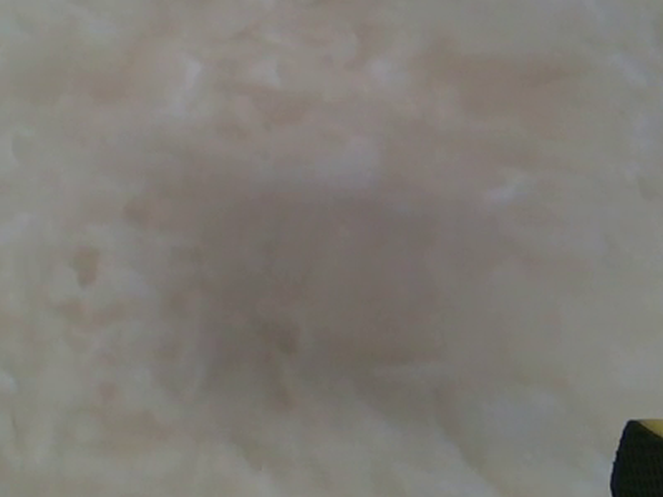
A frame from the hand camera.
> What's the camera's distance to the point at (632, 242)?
approx. 19.7 centimeters
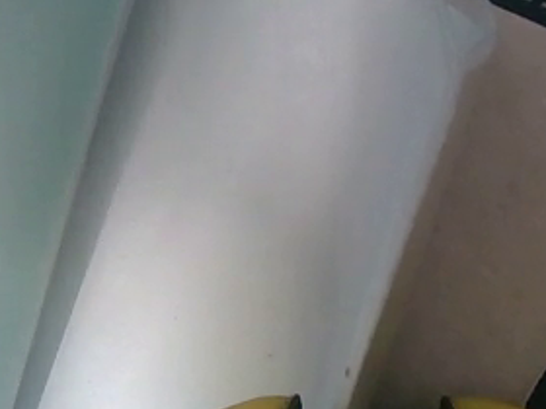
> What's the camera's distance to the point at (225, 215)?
approx. 9.6 centimeters
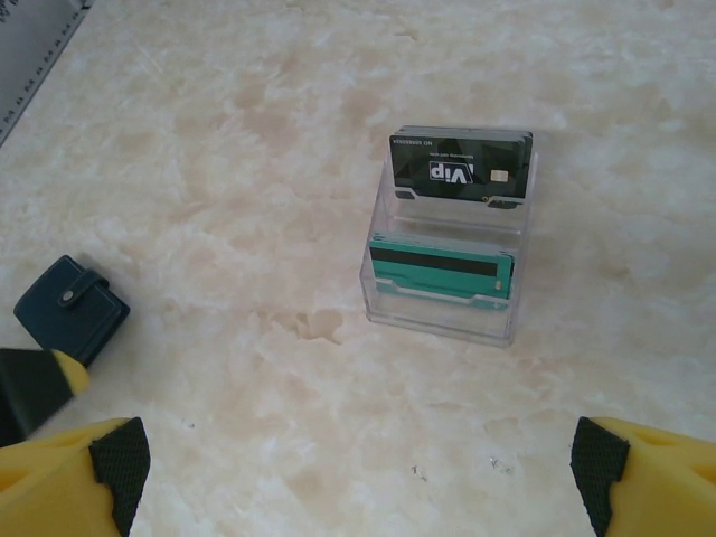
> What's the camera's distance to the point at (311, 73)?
approx. 46.1 centimeters
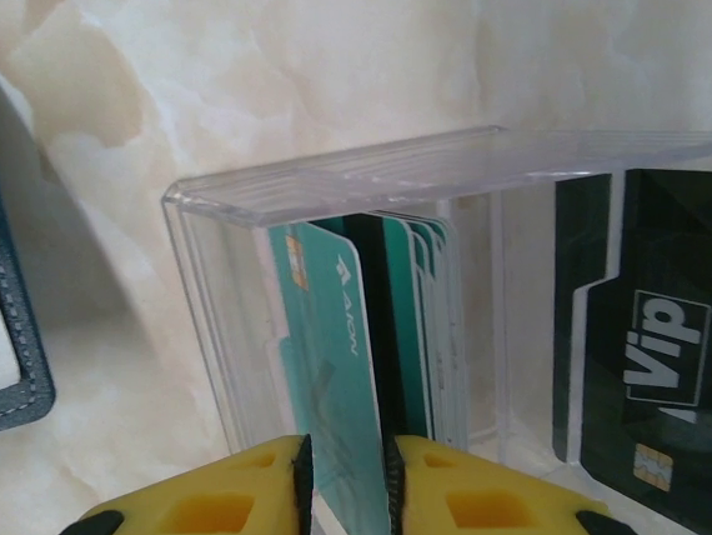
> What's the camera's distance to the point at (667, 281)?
approx. 10.6 centimeters
